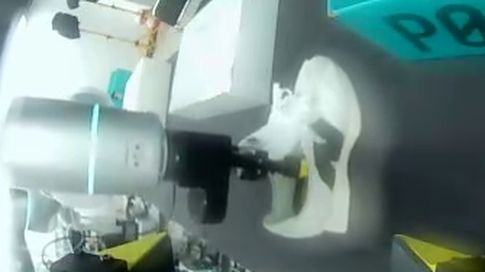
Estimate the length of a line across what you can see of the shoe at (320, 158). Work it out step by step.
Actual span ≈ 26.6 cm
Edge pixels: (303, 237), (341, 68)
Span in the image = sqrt((341 - 303)^2 + (237 - 68)^2) = 173 px
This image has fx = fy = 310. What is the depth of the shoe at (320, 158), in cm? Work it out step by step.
Distance from the camera = focal length * actual span / span in the image = 310 * 26.6 / 173 = 47.7 cm
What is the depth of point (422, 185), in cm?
36.3
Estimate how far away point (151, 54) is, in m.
4.435
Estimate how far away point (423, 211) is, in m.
0.355
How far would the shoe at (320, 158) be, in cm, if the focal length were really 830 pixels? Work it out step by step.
Distance from the camera = focal length * actual span / span in the image = 830 * 26.6 / 173 = 127.6 cm
